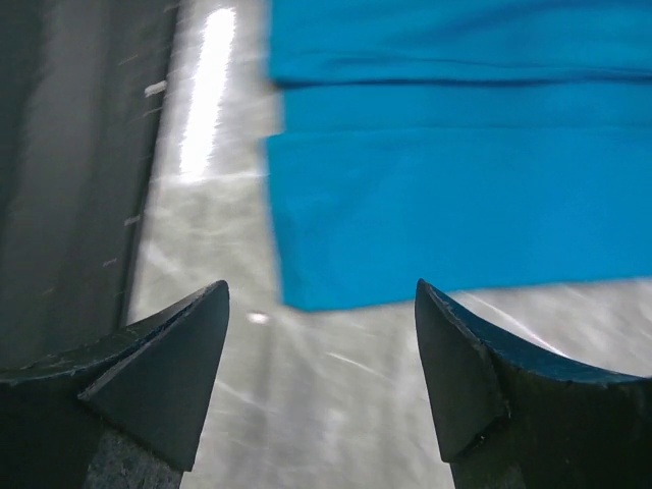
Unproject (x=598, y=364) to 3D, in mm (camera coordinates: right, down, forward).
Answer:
(189, 87, 283)

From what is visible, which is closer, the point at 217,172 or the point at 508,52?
the point at 217,172

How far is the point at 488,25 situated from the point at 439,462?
11.55 inches

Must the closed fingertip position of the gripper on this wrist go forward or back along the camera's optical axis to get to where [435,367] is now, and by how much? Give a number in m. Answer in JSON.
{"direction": "back", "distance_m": 0.032}

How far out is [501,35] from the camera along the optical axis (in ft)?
0.886

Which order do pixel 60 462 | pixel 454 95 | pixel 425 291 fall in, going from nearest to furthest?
1. pixel 60 462
2. pixel 425 291
3. pixel 454 95

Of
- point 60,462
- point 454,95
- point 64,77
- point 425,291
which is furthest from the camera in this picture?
point 454,95

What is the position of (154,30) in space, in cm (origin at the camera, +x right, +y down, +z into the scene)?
(-10.7, -12.7, 23.6)

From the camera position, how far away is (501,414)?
0.071 m

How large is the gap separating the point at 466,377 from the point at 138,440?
2.83 inches

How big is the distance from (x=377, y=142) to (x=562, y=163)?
0.436ft

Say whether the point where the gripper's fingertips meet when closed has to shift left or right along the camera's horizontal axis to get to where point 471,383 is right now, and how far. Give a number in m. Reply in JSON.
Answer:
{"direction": "right", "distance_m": 0.035}

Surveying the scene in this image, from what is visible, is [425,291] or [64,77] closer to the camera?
[425,291]

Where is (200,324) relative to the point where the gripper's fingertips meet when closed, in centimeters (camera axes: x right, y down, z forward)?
(-3.4, 0.6, -3.1)

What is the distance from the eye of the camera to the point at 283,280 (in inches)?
9.72

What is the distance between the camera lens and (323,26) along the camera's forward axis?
24.9 centimetres

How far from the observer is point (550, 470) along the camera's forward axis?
6.0cm

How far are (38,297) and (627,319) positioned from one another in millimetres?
385

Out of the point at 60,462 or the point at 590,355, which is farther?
the point at 590,355

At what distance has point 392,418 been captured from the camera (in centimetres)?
25.7

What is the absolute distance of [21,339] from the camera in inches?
8.71

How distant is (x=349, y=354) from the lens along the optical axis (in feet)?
0.832

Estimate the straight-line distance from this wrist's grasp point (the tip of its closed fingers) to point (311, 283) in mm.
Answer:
99

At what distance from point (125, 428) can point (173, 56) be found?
22.6cm

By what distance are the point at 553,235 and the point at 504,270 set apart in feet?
0.144

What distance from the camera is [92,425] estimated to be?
6.7 cm

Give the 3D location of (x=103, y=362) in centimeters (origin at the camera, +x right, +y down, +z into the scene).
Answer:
(-4.4, 2.3, 7.6)
